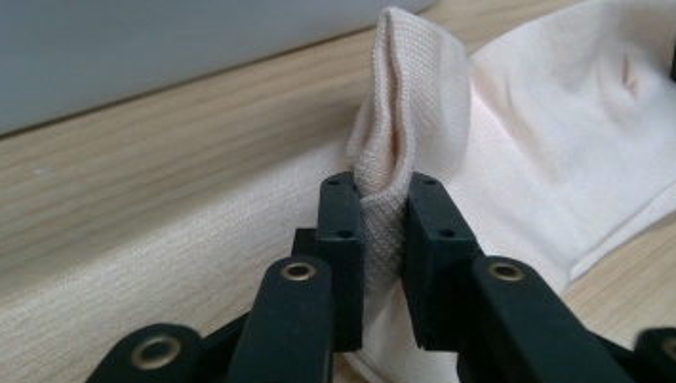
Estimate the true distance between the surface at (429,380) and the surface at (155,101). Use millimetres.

112 millimetres

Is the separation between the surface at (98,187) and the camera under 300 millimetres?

Yep

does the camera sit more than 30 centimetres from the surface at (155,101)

Nope

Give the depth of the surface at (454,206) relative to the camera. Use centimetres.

8.4 centimetres

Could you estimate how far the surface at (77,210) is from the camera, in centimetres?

11.2 centimetres

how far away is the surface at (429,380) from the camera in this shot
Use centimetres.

8.8 centimetres

